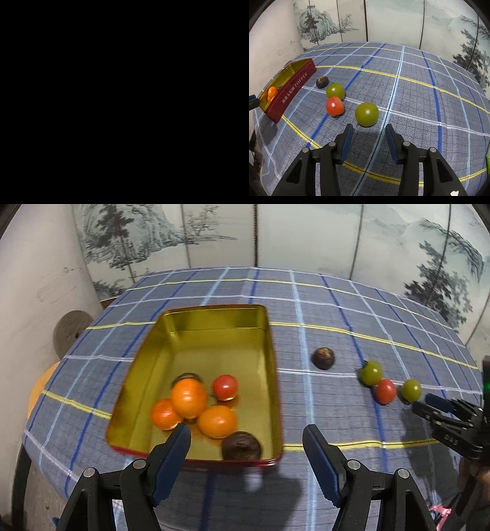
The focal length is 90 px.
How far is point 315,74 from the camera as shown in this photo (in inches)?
10.49

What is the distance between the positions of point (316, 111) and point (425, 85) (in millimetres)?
264

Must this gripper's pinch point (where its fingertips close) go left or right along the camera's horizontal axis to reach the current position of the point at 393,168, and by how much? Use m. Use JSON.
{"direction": "right", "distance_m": 0.034}

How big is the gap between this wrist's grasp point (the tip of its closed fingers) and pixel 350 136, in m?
0.04

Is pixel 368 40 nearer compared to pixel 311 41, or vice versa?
pixel 368 40

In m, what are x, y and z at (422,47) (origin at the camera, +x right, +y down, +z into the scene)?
(0.474, -0.483, 0.609)

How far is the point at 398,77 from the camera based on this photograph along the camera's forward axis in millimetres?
225

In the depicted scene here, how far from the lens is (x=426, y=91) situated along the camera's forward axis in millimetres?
191

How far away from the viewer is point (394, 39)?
0.67 m

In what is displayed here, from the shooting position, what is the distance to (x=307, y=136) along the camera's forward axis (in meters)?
0.13

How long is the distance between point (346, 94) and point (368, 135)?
10.2cm

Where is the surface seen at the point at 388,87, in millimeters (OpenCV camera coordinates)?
(46, -34, 204)

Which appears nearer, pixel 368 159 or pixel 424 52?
pixel 368 159

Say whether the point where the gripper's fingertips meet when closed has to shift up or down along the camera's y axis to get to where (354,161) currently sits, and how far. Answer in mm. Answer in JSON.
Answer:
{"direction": "down", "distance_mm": 47}

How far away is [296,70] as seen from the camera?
1.005ft

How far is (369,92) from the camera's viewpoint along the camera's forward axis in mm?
195

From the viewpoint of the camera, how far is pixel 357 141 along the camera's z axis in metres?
0.13

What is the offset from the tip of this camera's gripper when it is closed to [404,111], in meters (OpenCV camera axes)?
(0.065, -0.019, 0.030)

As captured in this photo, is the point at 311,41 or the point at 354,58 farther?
the point at 311,41

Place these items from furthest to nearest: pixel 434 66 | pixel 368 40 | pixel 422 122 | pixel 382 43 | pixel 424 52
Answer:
pixel 368 40 → pixel 382 43 → pixel 424 52 → pixel 434 66 → pixel 422 122

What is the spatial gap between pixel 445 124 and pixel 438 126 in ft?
0.07

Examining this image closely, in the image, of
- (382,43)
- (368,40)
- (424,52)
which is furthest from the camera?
(368,40)

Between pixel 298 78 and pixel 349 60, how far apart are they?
0.19 metres

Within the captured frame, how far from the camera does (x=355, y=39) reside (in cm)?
85.7

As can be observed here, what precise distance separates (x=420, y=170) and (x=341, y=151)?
11.8 centimetres

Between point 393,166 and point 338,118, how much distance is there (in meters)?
0.12

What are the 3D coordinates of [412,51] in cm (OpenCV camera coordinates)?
(21.4, -24.6, 36.6)
